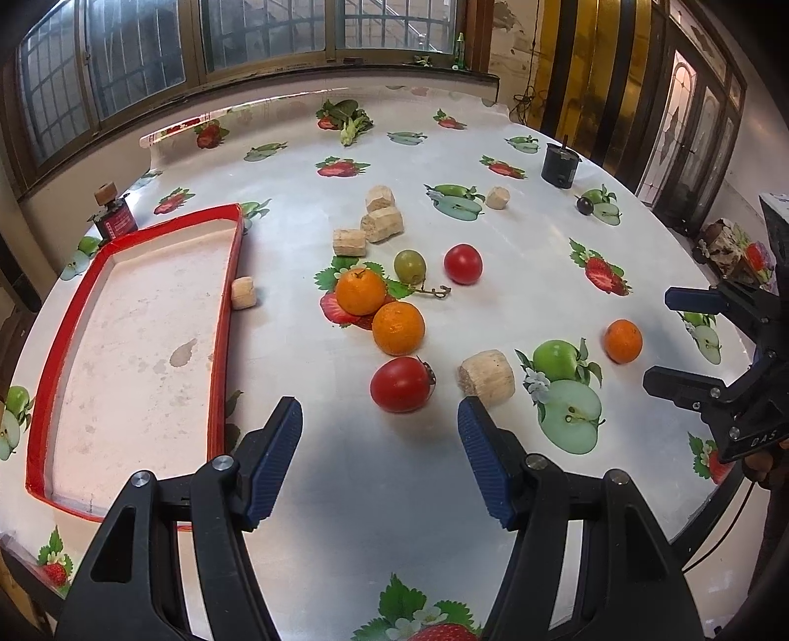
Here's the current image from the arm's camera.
Input: what is distance of the glossy red tomato located at x=401, y=383 to the camera
Reply in plain English.
Output: The camera's distance to the glossy red tomato located at x=401, y=383 comes out to 162mm.
Input: How far should the jaws open to grab the glossy red tomato located at x=401, y=383? Reply in plain English.
Output: A grasp on the glossy red tomato located at x=401, y=383 requires a jaw opening of about 38mm.
